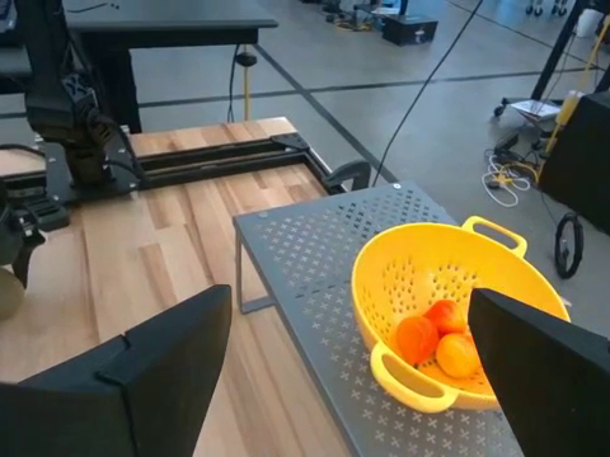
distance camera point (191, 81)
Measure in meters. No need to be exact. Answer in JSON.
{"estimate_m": 3.1}

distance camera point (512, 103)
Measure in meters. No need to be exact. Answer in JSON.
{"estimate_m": 3.2}

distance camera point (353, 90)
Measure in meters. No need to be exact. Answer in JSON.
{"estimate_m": 3.3}

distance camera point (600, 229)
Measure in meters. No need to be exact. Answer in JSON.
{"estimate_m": 2.2}

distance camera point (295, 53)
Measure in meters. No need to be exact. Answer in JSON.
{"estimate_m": 3.8}

